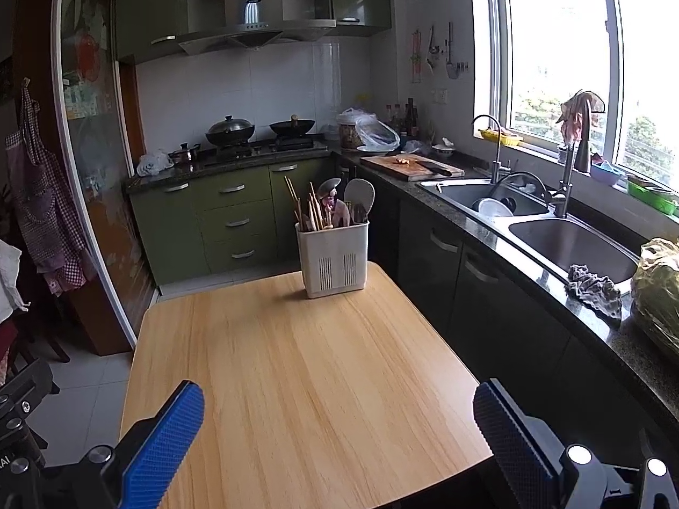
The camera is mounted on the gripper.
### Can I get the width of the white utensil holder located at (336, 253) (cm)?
14.2 cm

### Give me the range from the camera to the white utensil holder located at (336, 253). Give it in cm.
68.1 cm

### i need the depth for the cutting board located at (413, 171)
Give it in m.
1.248 m

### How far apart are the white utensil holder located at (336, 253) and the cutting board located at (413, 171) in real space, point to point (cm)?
76.9 cm

